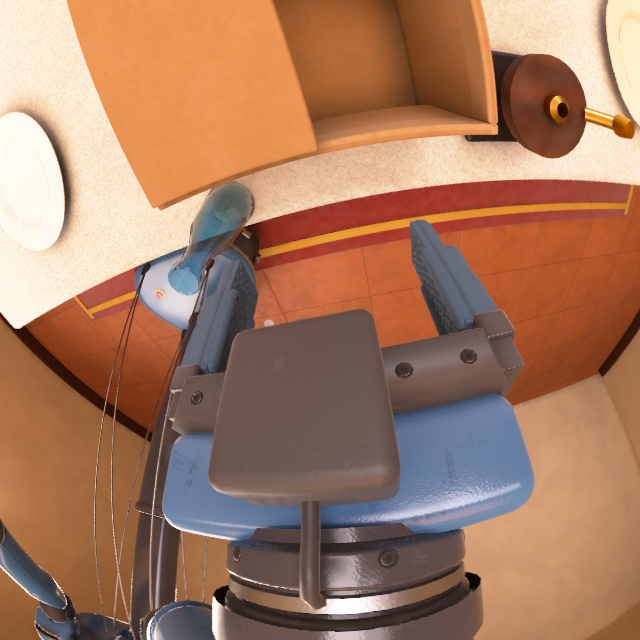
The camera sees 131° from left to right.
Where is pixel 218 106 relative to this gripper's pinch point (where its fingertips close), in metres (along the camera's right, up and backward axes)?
(-0.060, 0.082, 0.040)

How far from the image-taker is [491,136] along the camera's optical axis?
0.238 meters

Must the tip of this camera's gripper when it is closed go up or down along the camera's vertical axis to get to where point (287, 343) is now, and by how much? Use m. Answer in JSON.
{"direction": "down", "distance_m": 0.039}

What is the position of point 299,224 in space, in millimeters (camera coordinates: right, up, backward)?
(-85, 398, -1116)

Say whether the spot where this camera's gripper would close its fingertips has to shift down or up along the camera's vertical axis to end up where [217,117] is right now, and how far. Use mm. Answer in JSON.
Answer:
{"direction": "up", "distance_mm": 78}

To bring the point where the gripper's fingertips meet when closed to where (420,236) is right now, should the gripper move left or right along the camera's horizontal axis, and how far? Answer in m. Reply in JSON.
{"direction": "right", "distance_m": 0.044}

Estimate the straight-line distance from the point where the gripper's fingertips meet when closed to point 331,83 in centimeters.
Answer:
21.9

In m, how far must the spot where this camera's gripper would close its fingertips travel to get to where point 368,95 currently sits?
0.220

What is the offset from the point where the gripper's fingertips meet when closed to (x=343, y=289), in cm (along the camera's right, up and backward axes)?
(11.4, 11.9, -124.1)

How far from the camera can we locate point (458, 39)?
0.100m

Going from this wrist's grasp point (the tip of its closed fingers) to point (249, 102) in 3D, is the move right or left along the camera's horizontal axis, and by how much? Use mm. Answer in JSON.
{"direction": "left", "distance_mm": 42}

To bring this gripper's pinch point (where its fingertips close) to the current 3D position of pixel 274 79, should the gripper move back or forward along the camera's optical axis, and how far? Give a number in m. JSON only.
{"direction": "back", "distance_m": 0.049}

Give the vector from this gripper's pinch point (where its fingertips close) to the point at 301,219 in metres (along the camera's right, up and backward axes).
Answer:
(-0.081, 0.380, -0.945)

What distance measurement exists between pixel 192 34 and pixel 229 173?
92 mm

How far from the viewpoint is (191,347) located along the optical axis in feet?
0.359

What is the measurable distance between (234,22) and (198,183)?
4.00 inches

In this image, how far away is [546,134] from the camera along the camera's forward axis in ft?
0.529

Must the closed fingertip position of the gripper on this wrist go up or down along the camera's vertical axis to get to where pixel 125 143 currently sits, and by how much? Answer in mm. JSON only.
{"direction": "up", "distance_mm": 78}

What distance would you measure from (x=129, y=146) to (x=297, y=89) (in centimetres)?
11.1

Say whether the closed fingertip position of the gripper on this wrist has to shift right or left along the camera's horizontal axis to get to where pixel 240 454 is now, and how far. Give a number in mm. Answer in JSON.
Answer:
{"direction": "left", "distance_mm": 17}
